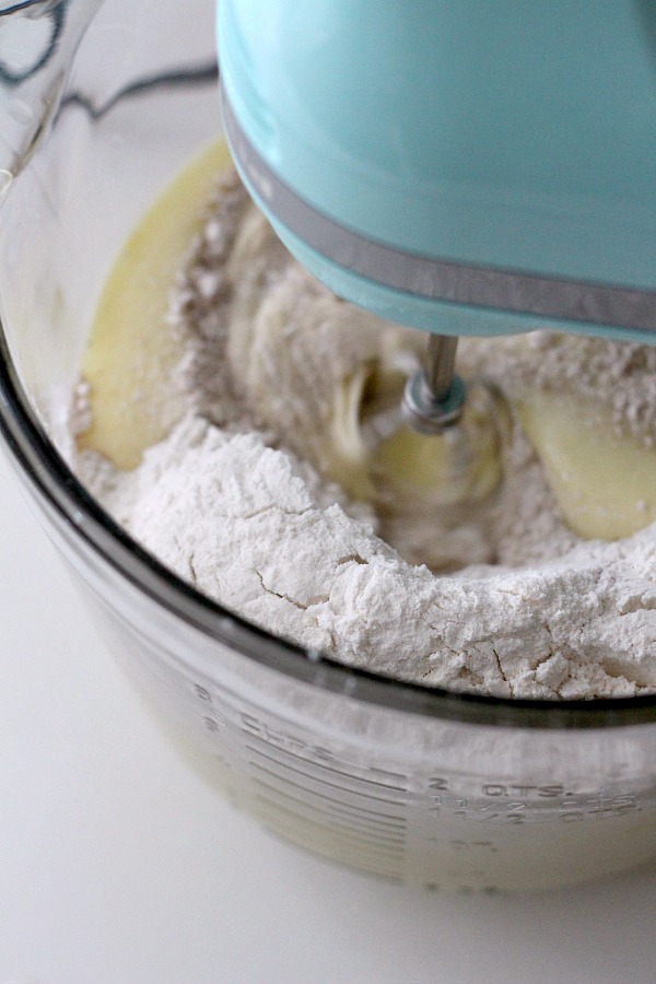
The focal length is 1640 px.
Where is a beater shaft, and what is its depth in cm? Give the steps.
Pixel: (434, 388)
Edge pixels: (425, 433), (445, 336)
Apparent span = sqrt((445 - 425)**2 + (433 - 336)**2) = 99 px
True span ~ 3.2 cm
Depth = focal length * true span / apparent span = 1640 * 3.2 / 99 = 53.0 cm
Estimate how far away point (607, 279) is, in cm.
37.4
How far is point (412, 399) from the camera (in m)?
0.53
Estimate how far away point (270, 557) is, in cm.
44.0
